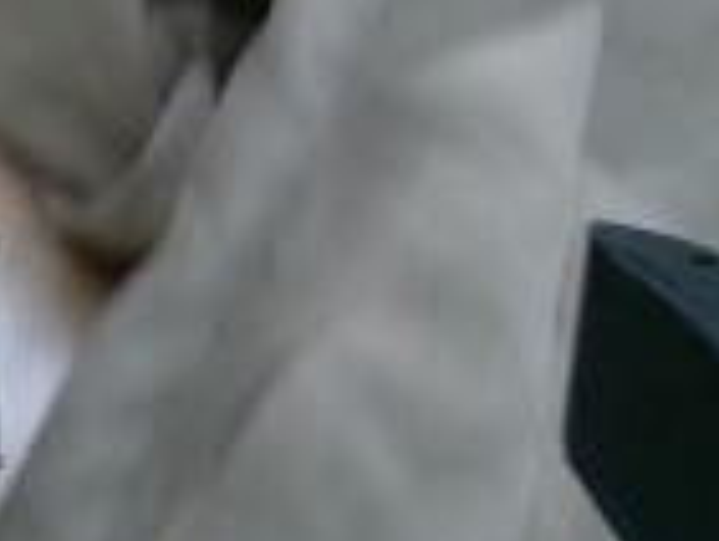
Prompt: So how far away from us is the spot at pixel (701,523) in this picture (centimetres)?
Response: The depth is 8.4 centimetres.

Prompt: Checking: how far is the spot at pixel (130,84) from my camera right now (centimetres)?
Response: 15.7 centimetres, roughly.

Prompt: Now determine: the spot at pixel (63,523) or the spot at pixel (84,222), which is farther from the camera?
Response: The spot at pixel (84,222) is deeper.

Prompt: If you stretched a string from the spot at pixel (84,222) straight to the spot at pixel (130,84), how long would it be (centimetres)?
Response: roughly 2.3 centimetres

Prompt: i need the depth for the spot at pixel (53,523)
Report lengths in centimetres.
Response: 10.8 centimetres or so.

